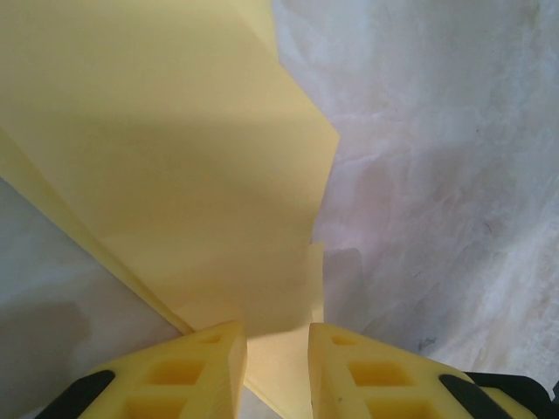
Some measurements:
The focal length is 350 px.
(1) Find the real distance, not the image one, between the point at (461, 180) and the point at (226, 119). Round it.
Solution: The Euclidean distance from the point at (461, 180) to the point at (226, 119) measures 11 centimetres.
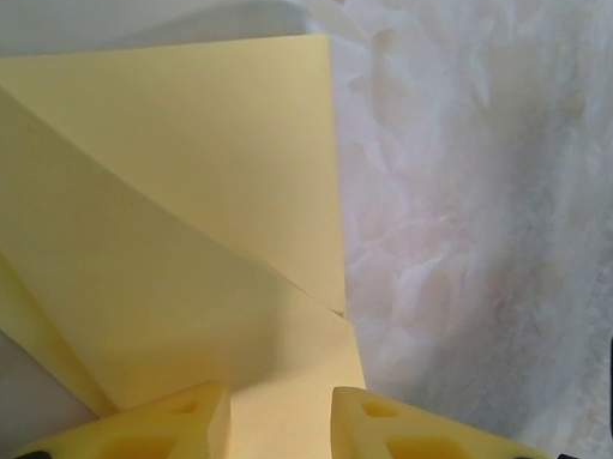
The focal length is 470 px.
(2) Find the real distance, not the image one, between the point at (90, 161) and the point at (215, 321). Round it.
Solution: The Euclidean distance from the point at (90, 161) to the point at (215, 321) measures 4 centimetres.
